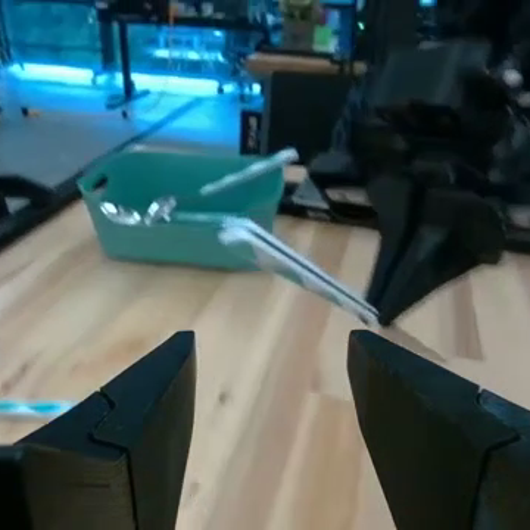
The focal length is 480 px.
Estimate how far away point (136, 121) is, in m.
3.815
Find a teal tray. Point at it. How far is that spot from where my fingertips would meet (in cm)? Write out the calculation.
Where the fingertips would meet: pixel (274, 352), depth ~ 11.0 cm
Teal tray: pixel (139, 177), depth ~ 56.7 cm
Ahead = object depth - fingertip depth = 56.7 - 11.0 = 45.7 cm
Right of the fingertips ~ -11.8 cm
Down from the fingertips ~ -12.8 cm
Total distance = sqrt(ahead**2 + right**2 + down**2) = sqrt(45.7**2 + (-11.8)**2 + (-12.8)**2) = 48.9 cm
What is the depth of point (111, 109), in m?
4.116
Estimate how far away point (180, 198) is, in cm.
54.9
